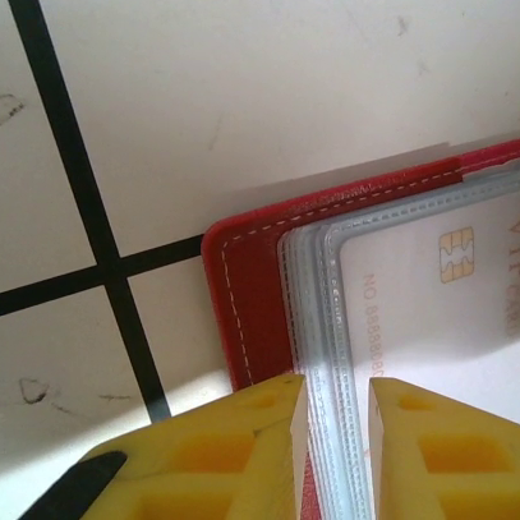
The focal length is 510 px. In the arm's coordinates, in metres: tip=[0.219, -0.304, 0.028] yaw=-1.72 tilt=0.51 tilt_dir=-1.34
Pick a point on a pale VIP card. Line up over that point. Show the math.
Pale VIP card: at (449, 290)
Spot straight below the gripper: (316, 374)
Gap right in the image ≈ 0.031 m
Gap up in the image ≈ 0.013 m
Image right, in the arm's axes = (cos(yaw), sin(yaw)) = (cos(-1.72), sin(-1.72)) = (-0.149, -0.989)
Image up, in the arm's axes = (-sin(yaw), cos(yaw)) = (0.989, -0.149)
Move = gap right · image right + gap up · image up = 0.031 · (-0.149, -0.989) + 0.013 · (0.989, -0.149) = (0.008, -0.033) m
Goal = tip + move = (0.219, -0.304) + (0.008, -0.033) = (0.227, -0.337) m
Distance to move = √(0.008² + (-0.033)²) = 0.034 m
Lined up to begin with (within 0.02 m)? 0.034 ≥ 0.02, so no
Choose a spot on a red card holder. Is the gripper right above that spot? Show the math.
Red card holder: at (240, 257)
Spot straight below the gripper: (316, 374)
Gap right in the image ≈ -0.012 m
Gap up in the image ≈ 0.026 m
Image right, in the arm's axes = (cos(yaw), sin(yaw)) = (cos(-1.72), sin(-1.72)) = (-0.149, -0.989)
Image up, in the arm's axes = (-sin(yaw), cos(yaw)) = (0.989, -0.149)
Move = gap right · image right + gap up · image up = -0.012 · (-0.149, -0.989) + 0.026 · (0.989, -0.149) = (0.028, 0.008) m
Goal = tip + move = (0.219, -0.304) + (0.028, 0.008) = (0.247, -0.296) m
Distance to move = √(0.028² + 0.008²) = 0.029 m
Lined up (within 0.02 m)? 0.029 ≥ 0.02, so no
